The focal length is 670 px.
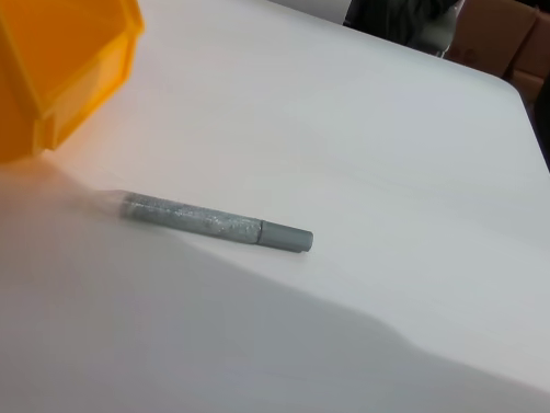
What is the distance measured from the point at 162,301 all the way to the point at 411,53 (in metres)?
0.478

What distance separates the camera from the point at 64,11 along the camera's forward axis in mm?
424

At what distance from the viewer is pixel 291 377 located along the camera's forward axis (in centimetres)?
32.0

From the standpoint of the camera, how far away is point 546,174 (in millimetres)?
577

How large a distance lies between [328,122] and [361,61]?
0.144 metres

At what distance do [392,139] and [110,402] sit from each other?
1.120 ft

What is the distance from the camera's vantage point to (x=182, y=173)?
423mm

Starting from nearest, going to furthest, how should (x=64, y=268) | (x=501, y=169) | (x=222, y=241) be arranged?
(x=64, y=268), (x=222, y=241), (x=501, y=169)

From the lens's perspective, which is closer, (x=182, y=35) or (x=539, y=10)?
(x=182, y=35)

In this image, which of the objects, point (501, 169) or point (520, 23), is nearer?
point (501, 169)

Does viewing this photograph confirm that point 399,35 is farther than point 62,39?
Yes

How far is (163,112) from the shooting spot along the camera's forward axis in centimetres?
47.4

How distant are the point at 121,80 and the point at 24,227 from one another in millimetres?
132

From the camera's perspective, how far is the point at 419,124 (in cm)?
58.2

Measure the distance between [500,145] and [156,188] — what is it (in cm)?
33.4

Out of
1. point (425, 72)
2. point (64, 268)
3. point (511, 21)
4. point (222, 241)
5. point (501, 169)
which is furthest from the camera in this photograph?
point (511, 21)

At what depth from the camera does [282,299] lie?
36.1 centimetres

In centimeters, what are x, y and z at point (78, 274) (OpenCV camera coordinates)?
(-9.8, 3.4, 33.0)

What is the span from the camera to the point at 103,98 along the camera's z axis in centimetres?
41.0

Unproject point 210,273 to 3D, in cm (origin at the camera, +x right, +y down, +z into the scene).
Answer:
(-3.5, 3.6, 35.9)

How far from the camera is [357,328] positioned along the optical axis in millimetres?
361

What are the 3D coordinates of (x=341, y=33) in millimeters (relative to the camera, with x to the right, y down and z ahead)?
(68, -179, 697)

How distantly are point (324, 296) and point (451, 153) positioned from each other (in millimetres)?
236
